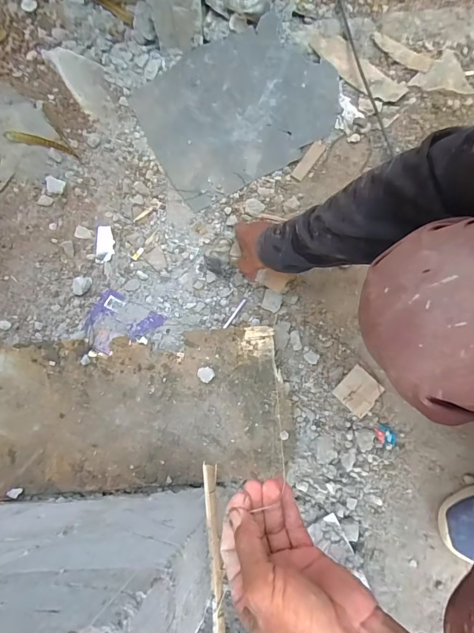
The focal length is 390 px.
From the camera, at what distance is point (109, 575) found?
269 millimetres

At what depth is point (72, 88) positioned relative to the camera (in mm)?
825

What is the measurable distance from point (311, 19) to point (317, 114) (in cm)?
23.6

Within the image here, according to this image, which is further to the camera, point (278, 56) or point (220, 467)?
point (278, 56)

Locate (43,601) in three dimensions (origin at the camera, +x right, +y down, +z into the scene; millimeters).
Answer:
(-115, 170, 230)

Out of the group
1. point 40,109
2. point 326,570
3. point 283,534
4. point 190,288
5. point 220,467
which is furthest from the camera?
point 40,109

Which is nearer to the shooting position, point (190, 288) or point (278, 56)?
point (190, 288)

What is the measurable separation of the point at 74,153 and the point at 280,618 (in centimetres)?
84.9

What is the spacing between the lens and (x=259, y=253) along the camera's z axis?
0.617m

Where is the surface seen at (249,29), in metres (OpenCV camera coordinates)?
(0.027, -0.606, 0.838)

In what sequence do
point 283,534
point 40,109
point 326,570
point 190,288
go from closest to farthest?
point 326,570
point 283,534
point 190,288
point 40,109

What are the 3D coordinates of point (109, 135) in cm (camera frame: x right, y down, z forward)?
(-26.7, -37.7, 82.9)

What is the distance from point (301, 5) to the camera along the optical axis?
2.838ft

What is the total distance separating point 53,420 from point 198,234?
419 millimetres

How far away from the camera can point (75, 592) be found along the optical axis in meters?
0.242

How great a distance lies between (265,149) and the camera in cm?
79.0

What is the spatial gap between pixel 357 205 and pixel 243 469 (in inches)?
16.45

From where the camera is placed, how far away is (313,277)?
0.710m

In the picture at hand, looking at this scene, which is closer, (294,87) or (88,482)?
(88,482)

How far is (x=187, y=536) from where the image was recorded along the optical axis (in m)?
0.359

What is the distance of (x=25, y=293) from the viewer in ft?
2.418

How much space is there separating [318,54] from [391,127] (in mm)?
223

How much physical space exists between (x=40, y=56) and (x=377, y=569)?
114.3cm
